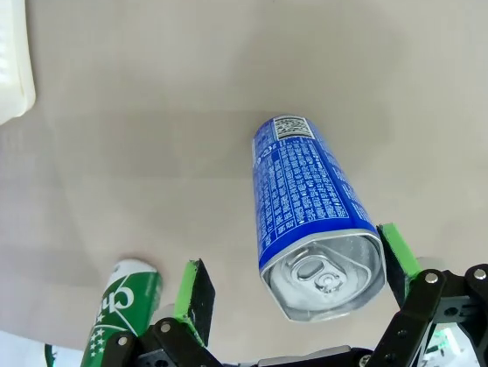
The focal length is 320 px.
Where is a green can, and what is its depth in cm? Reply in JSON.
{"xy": [127, 315], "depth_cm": 20.7}
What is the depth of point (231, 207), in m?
0.25
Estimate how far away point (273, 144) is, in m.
0.19
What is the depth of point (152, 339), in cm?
9.3
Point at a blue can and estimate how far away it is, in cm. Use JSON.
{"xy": [306, 210], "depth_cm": 12.6}
